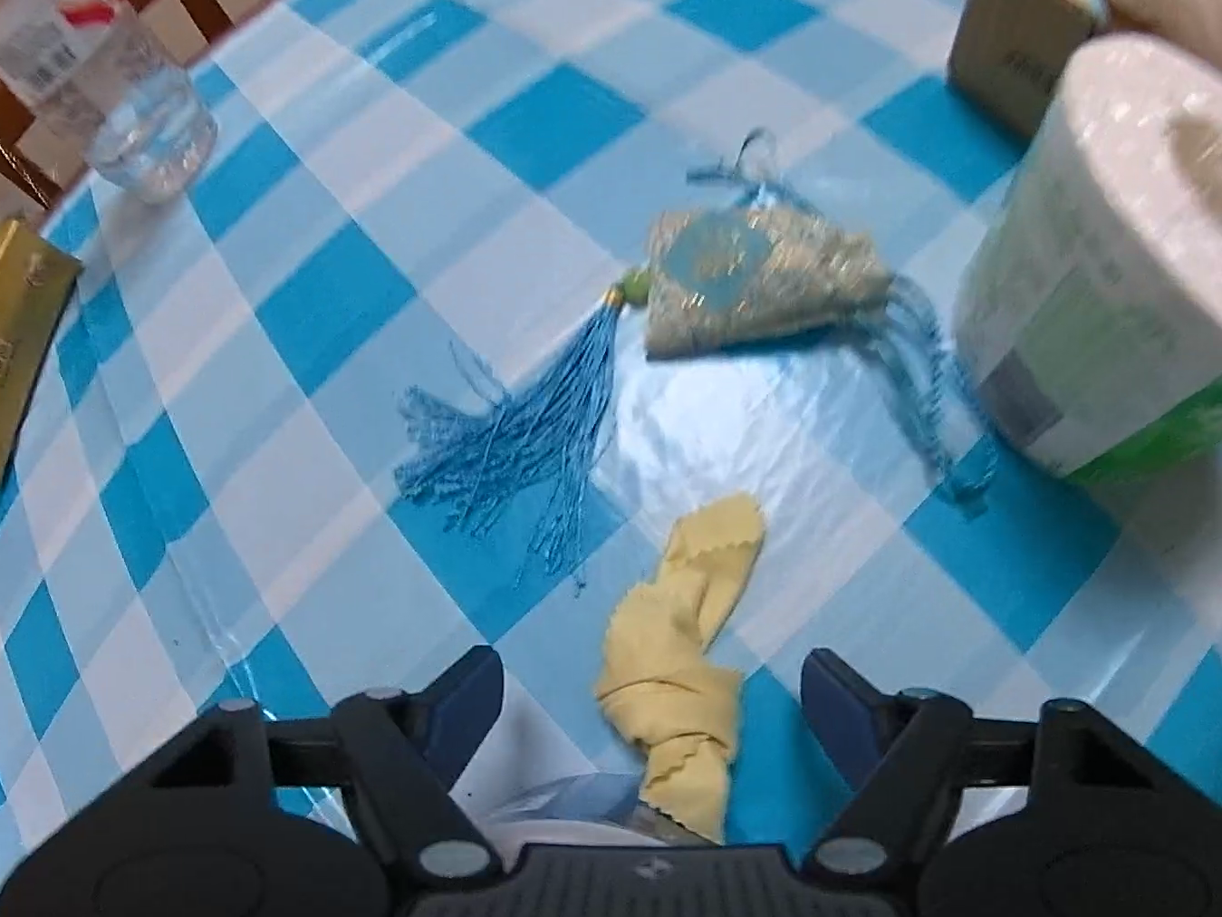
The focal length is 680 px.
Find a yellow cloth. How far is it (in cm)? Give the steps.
Position in the image: (672, 703)
Edges: (603, 651), (722, 667)
Apparent span = √((722 - 603)² + (667 - 651)²) = 120 px
True span ≈ 3.1 cm
Depth = focal length × true span / apparent span = 680 × 3.1 / 120 = 17.6 cm
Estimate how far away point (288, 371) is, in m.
0.22
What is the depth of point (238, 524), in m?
0.21
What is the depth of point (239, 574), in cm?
20.7
